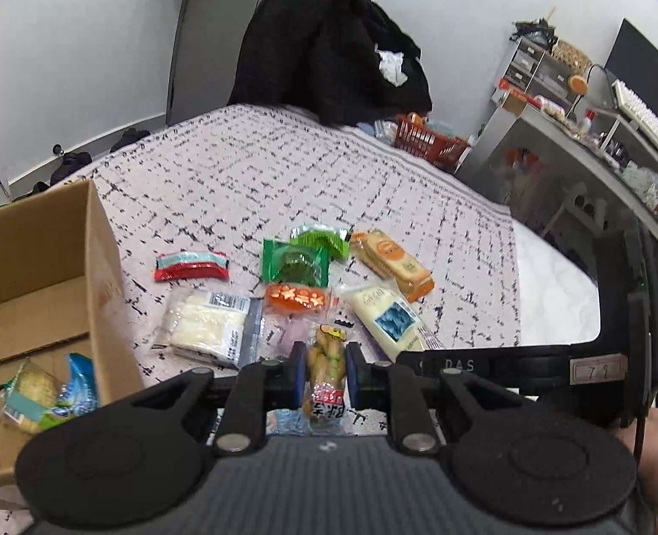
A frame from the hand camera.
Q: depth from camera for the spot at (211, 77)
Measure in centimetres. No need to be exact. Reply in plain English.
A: The spot at (211, 77) appears at a camera distance of 120cm.
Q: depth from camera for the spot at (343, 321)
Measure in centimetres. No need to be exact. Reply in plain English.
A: The spot at (343, 321) appears at a camera distance of 28cm.
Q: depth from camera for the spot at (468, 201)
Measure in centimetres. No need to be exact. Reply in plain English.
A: The spot at (468, 201) appears at a camera distance of 55cm.
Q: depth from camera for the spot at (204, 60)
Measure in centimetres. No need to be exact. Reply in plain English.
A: The spot at (204, 60) appears at a camera distance of 116cm.
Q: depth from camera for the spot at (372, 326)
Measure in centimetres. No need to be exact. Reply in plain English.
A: The spot at (372, 326) appears at a camera distance of 27cm.
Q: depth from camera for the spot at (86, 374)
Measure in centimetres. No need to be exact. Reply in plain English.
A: The spot at (86, 374) appears at a camera distance of 15cm.
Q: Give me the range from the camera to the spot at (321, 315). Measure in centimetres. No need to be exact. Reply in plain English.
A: From where the picture was taken, the spot at (321, 315) is about 28cm away.
